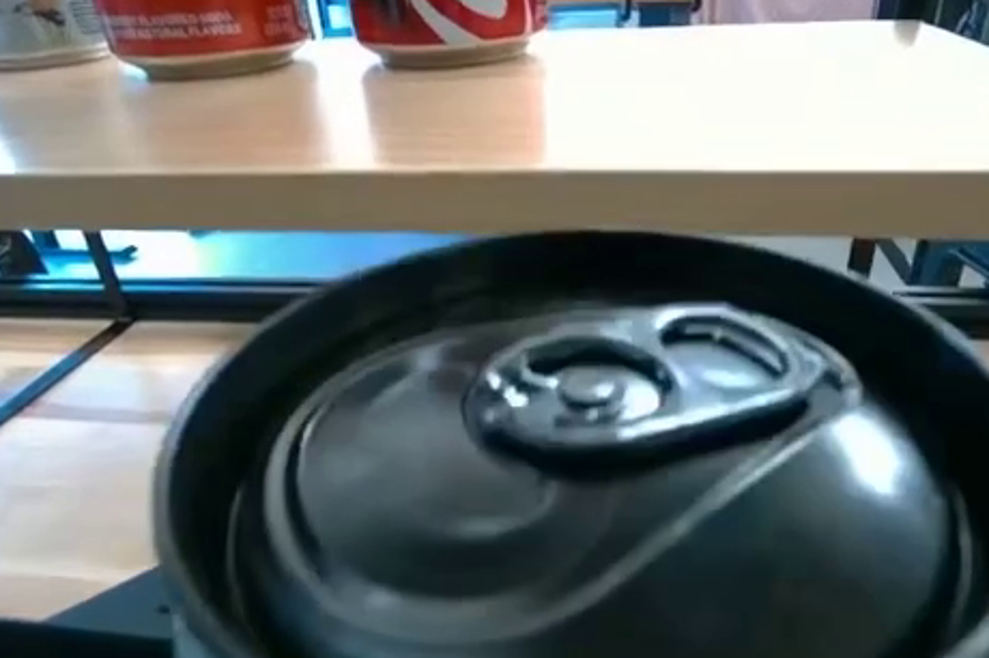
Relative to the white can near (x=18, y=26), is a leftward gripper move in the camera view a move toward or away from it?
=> toward
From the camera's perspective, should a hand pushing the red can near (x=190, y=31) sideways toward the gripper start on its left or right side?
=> left
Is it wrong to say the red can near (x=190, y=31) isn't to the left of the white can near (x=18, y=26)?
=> no
